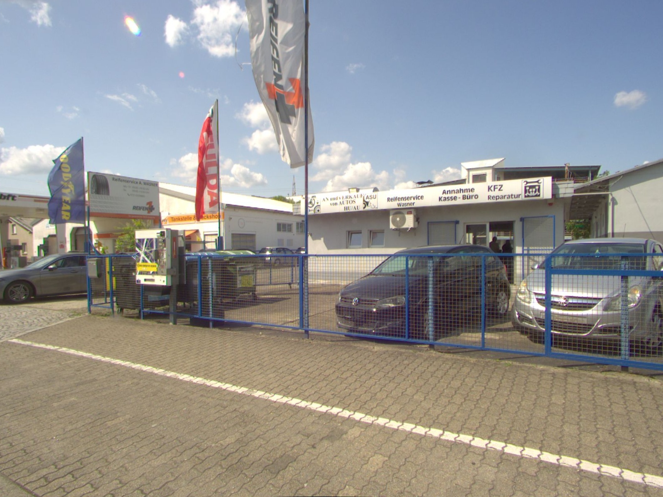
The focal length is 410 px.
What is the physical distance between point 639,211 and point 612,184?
93.2 inches

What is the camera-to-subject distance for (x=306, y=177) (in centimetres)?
624

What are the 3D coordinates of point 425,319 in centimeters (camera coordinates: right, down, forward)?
(142, 103, 620)

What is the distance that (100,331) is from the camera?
703 centimetres

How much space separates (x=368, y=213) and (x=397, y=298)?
10.3 metres

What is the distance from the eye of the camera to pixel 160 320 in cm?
856

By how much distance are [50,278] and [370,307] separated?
431 inches

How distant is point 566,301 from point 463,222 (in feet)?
30.3

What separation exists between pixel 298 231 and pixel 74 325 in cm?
3083

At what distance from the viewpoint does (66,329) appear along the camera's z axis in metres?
7.33

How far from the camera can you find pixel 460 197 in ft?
44.5

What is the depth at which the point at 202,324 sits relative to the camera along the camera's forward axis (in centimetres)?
771

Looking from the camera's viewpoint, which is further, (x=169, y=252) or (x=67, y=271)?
(x=67, y=271)

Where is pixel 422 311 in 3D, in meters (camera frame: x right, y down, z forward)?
(1.35, 0.91, 6.10)

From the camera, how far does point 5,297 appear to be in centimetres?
1127

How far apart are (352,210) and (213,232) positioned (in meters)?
17.9

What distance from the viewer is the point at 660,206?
88.6ft

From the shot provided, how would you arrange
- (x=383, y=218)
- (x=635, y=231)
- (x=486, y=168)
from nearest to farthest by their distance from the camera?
(x=383, y=218)
(x=635, y=231)
(x=486, y=168)

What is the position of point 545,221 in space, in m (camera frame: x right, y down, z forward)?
(6.71, -0.82, 12.98)

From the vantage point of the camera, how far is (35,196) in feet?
85.1

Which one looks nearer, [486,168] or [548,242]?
[548,242]

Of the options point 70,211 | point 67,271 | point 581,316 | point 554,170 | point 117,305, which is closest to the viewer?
point 581,316

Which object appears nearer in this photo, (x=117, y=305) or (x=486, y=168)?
(x=117, y=305)
